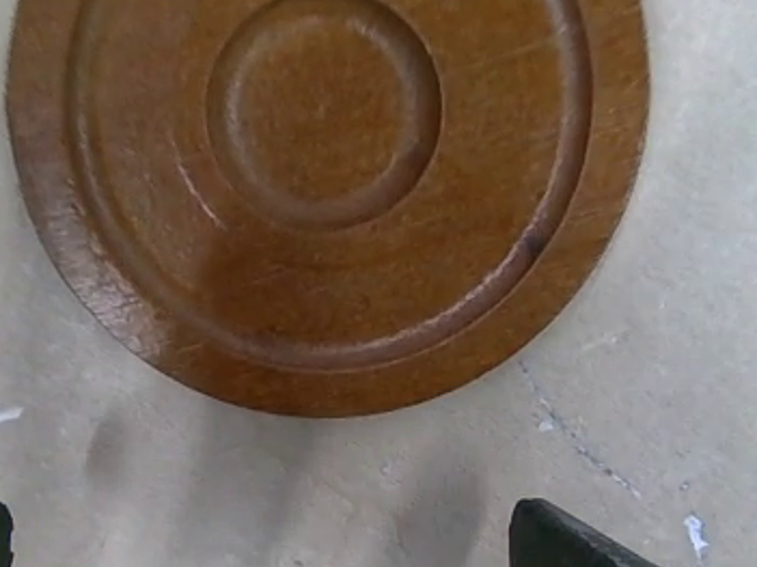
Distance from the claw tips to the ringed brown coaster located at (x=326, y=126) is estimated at 7.1 cm.
